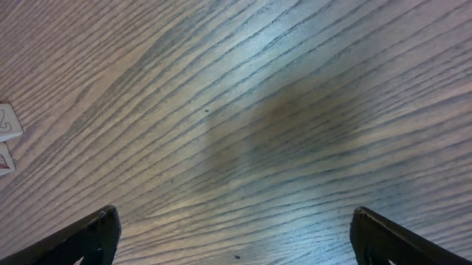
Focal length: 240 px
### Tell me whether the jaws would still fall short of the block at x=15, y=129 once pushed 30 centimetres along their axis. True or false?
False

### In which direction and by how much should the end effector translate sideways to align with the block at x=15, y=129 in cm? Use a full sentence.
The side-to-side move that centers the gripper on the block at x=15, y=129 is 19.7 centimetres to the left.

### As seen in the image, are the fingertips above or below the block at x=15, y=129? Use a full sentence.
The fingertips appear below the block at x=15, y=129 in the image.

